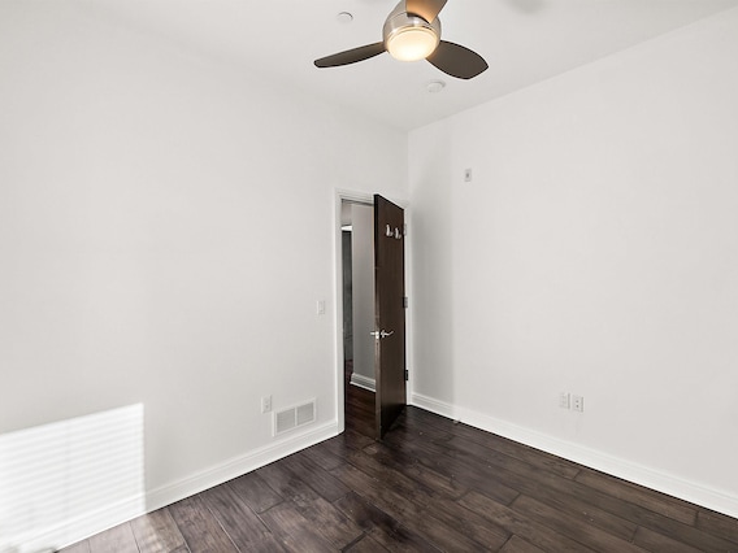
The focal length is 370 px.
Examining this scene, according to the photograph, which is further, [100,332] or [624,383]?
[624,383]

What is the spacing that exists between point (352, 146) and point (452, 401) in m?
2.64

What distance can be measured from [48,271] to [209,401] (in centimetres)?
120

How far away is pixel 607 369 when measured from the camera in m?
2.63

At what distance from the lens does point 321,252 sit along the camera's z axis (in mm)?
3178

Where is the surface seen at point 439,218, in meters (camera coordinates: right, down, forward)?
(0.72, -0.58, 3.70)

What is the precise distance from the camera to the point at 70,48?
205 centimetres

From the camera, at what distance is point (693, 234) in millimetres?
2264

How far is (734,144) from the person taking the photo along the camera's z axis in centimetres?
212

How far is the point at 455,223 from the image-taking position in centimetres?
357

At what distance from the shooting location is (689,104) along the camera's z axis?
7.45 ft

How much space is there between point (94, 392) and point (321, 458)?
159 centimetres

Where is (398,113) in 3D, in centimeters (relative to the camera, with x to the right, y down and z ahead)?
(28, -155, 349)

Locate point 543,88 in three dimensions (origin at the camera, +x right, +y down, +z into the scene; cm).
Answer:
(140, -151, 293)

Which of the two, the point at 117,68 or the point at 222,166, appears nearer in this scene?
the point at 117,68

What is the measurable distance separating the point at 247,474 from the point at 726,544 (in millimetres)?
2863

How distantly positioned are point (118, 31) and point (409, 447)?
347 centimetres

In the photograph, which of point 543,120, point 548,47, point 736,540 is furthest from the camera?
point 543,120

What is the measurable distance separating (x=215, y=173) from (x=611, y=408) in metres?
3.26

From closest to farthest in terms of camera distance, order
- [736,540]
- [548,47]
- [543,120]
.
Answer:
1. [736,540]
2. [548,47]
3. [543,120]

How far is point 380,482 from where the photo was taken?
252 centimetres

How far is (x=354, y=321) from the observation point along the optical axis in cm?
485

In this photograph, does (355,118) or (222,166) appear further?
(355,118)
